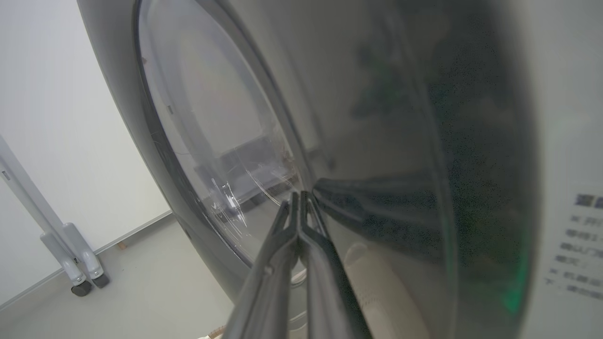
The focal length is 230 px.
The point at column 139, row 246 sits ninety-nine centimetres from the camera.
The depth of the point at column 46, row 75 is sixty-eight centimetres.
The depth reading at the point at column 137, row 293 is seventy-four centimetres.
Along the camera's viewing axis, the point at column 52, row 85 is seventy centimetres out.
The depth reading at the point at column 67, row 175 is eighty-seven centimetres.
